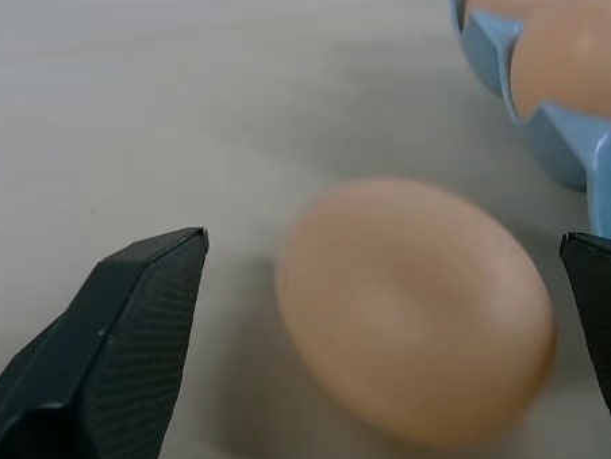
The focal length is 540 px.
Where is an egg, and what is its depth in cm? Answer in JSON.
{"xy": [414, 305], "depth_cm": 8.2}
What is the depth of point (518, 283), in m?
0.089
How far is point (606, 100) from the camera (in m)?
0.122
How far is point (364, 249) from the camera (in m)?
0.090
